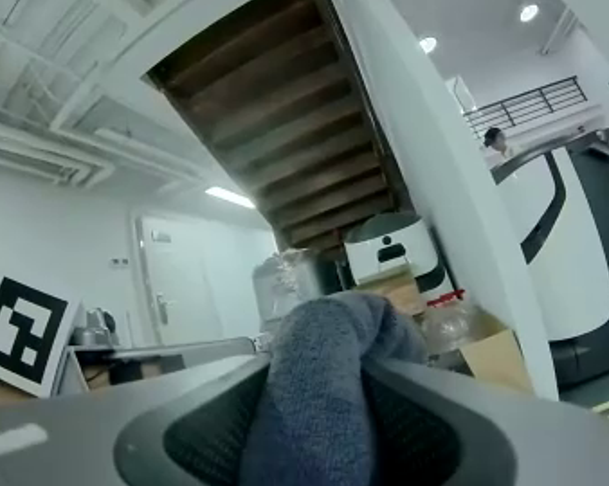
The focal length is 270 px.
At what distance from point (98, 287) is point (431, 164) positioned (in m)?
2.76

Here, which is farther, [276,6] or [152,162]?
[152,162]

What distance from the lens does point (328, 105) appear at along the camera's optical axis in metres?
1.91

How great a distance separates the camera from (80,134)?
1632 mm

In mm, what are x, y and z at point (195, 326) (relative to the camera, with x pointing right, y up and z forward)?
(-1267, -983, 3034)

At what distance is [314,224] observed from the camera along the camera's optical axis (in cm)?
284.6

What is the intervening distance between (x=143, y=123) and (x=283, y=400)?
2704mm

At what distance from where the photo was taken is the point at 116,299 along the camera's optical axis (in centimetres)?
227.7

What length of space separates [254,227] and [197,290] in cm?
203.0

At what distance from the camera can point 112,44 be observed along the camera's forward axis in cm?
123.6

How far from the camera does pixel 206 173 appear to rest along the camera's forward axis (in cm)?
305.9

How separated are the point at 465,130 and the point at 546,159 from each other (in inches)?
18.92

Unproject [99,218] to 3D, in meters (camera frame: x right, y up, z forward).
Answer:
(-2.013, 0.207, 2.345)

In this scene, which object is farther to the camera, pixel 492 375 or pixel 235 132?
pixel 235 132

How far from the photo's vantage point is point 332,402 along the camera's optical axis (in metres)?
0.08

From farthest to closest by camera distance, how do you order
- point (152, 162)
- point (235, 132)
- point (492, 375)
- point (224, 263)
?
1. point (224, 263)
2. point (152, 162)
3. point (235, 132)
4. point (492, 375)

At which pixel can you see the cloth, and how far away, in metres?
(310, 436), 0.071 metres

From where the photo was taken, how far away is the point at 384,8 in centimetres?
89.8
